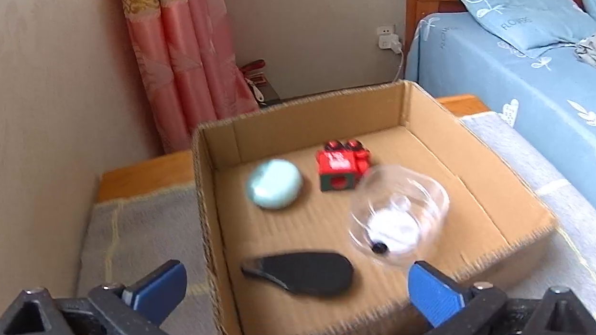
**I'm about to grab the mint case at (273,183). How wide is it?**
5.3 centimetres

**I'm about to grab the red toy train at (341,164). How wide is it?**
5.5 centimetres

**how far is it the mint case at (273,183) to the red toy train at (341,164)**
6.7 centimetres

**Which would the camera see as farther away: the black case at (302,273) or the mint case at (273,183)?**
the mint case

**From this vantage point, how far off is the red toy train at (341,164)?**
33.8 centimetres

